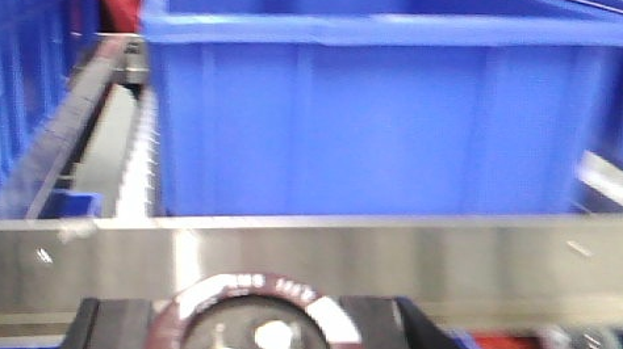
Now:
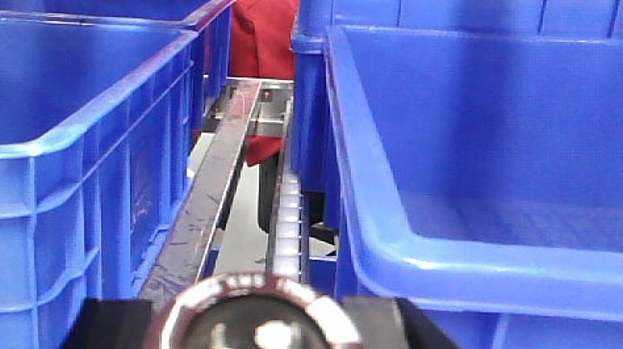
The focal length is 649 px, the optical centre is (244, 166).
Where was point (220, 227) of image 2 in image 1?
[92, 117]
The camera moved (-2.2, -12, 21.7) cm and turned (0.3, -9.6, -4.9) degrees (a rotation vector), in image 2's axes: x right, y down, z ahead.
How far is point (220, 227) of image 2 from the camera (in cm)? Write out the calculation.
Same point in image 1: (92, 117)
Lens distortion: small
With the camera's turn undone = (92, 117) rotated by (-0.3, 9.6, 4.9) degrees = (208, 114)
Shift in y = 114 - 227 = -113 px
Pixels from centre = 114 - 166 = -52 px
Depth = (focal length * move down - pixels from centre * move ahead) / shift = (649 * (-12) - (-52) * 21.7) / (-113) = (-7788 - (-1128.4)) / (-113) = -6659.6 / (-113) = 58.9 cm
